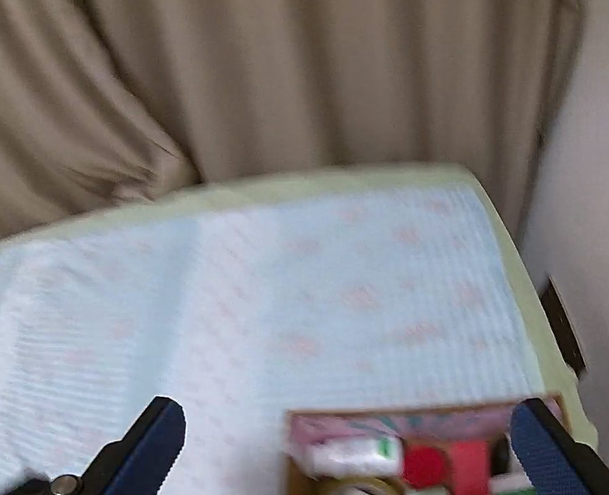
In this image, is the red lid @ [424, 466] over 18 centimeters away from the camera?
Yes.

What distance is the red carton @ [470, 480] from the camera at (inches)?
13 inches.

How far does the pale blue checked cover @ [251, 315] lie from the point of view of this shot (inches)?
24 inches.

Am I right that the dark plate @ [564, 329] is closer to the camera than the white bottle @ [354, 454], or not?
No.

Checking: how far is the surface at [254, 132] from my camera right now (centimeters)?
86 centimeters.

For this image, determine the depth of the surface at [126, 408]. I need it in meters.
0.52 meters.

